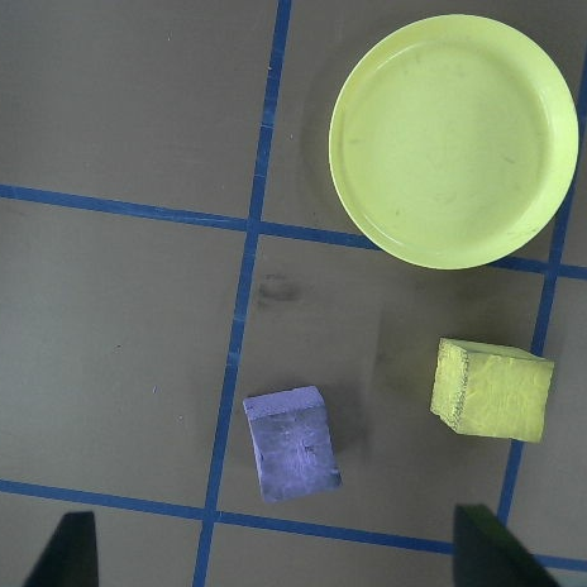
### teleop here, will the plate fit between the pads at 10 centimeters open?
No

